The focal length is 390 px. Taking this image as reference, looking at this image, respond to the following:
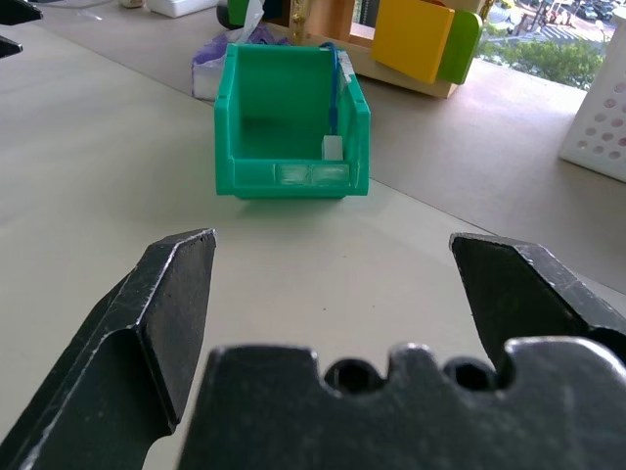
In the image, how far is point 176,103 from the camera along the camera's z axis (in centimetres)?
43.4

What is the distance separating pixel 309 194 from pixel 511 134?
0.927 ft

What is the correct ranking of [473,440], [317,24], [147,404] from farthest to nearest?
[317,24] → [147,404] → [473,440]

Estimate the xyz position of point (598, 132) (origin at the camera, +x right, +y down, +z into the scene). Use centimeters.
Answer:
(27.5, -9.7, 36.1)

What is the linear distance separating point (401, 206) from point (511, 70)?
44.6 cm

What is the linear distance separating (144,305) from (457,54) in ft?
1.512

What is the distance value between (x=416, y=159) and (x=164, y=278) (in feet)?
1.167

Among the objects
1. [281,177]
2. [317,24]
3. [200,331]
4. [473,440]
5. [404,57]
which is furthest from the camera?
[317,24]

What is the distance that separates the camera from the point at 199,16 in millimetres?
650

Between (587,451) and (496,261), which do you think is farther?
(496,261)

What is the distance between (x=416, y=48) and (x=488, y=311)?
16.22 inches

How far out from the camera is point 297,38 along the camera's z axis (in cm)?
50.9

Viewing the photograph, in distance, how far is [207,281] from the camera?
0.316 feet

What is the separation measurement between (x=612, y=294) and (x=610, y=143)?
17.0 cm

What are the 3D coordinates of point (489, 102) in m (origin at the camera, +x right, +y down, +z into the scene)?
(0.237, -0.174, 0.502)

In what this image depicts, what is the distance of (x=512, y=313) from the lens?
7.4cm

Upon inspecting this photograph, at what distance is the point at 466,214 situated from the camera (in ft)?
1.070

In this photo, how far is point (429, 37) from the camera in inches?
15.89

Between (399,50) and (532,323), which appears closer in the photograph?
(532,323)

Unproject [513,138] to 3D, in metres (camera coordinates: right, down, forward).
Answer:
(0.232, -0.109, 0.434)

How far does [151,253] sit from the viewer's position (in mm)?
75

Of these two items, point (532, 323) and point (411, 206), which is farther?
point (411, 206)

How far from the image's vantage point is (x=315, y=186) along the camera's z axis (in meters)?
0.302
